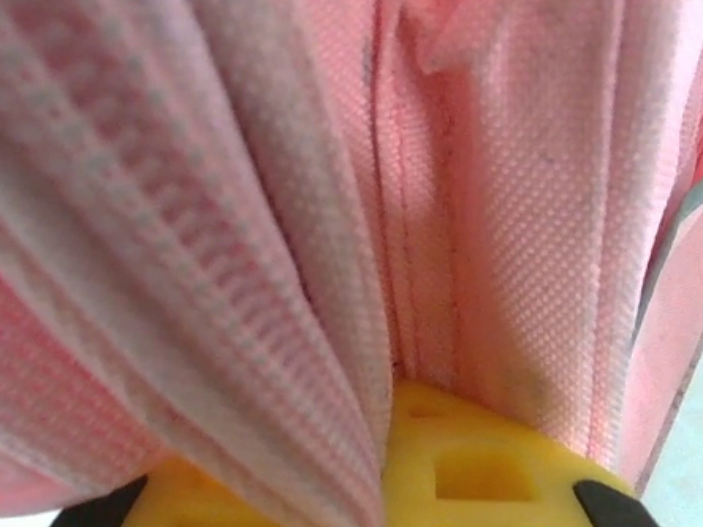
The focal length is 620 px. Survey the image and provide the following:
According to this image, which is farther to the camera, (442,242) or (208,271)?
(442,242)

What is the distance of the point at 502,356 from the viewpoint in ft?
0.252

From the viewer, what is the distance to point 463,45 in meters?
0.064

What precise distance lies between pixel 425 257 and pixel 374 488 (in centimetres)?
2.7

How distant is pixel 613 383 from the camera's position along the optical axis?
0.074m

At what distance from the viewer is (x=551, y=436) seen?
0.078 metres

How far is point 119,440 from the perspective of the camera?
63 millimetres

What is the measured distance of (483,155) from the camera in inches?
2.65

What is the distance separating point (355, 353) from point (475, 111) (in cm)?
2.9

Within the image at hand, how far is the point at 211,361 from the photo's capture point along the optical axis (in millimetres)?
55

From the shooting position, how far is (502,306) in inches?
2.90

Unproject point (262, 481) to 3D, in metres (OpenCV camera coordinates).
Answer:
(-0.008, 0.020, 0.060)

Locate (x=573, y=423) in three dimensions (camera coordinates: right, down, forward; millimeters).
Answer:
(27, 19, 76)

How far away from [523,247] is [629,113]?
0.059 feet

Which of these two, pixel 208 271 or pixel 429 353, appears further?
pixel 429 353
